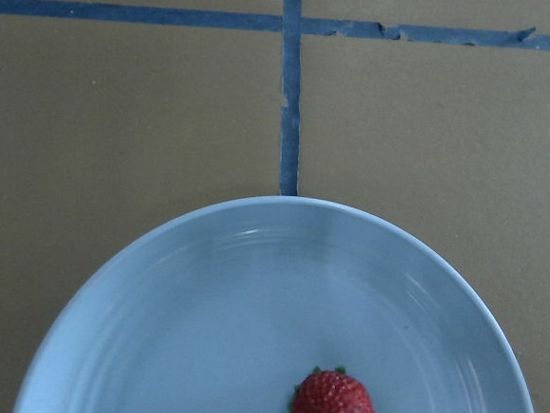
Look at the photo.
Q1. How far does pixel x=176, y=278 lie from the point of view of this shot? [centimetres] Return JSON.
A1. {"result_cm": 19.3}

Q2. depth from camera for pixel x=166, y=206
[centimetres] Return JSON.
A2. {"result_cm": 20.9}

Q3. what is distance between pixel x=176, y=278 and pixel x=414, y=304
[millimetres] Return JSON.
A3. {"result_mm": 107}

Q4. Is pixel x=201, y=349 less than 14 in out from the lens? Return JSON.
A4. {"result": true}

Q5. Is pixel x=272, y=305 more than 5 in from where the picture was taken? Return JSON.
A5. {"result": true}

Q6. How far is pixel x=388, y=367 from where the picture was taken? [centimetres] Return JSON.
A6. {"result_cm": 19.9}

